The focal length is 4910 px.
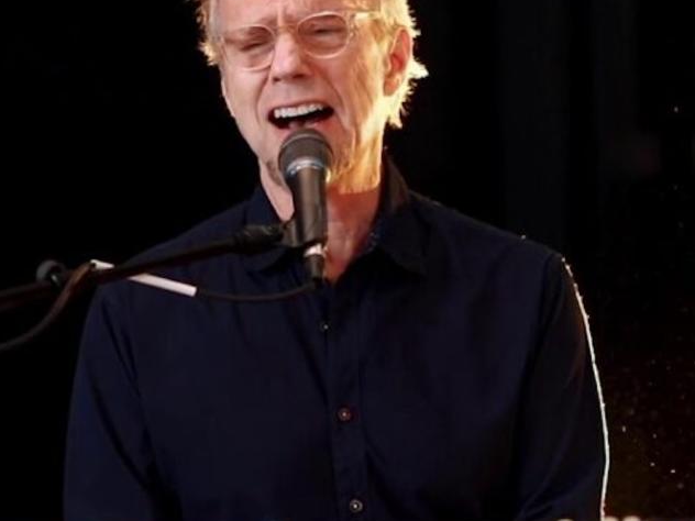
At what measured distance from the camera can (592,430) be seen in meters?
7.75

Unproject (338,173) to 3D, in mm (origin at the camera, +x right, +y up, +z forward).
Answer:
(-14, 135, 7608)

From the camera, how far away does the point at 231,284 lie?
317 inches

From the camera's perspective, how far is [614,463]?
32.3 ft

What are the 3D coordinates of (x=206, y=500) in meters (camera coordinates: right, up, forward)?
(-0.22, -0.37, 7.58)

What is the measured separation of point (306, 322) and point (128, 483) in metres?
0.39

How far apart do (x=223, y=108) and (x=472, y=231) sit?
1643 millimetres

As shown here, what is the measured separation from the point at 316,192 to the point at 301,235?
20 centimetres

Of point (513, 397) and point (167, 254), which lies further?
point (513, 397)

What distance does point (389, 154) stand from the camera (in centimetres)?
950

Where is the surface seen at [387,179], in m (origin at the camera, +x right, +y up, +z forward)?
(0.07, 0.13, 8.00)

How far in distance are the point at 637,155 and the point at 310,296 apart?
2017 millimetres

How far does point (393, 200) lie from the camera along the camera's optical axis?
7944 mm

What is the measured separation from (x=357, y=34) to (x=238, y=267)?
612 millimetres

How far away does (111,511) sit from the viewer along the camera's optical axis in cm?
759

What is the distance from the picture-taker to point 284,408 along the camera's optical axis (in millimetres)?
7634

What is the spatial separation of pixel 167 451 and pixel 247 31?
2.21 feet

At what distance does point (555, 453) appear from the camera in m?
7.61

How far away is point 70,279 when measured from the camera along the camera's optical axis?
559cm
